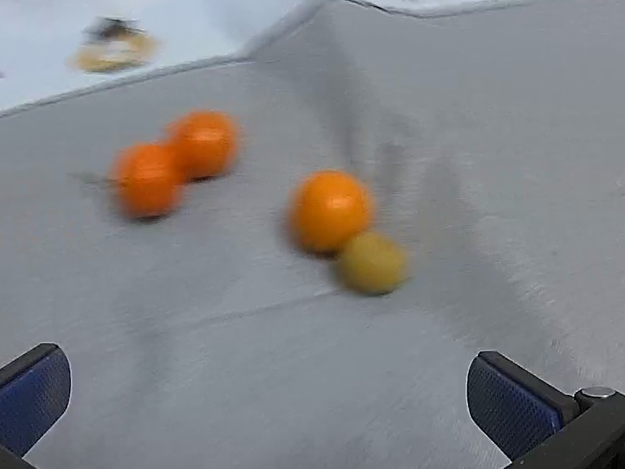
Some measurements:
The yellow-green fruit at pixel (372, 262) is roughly 31 millimetres across.
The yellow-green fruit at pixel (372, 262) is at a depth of 271 millimetres.
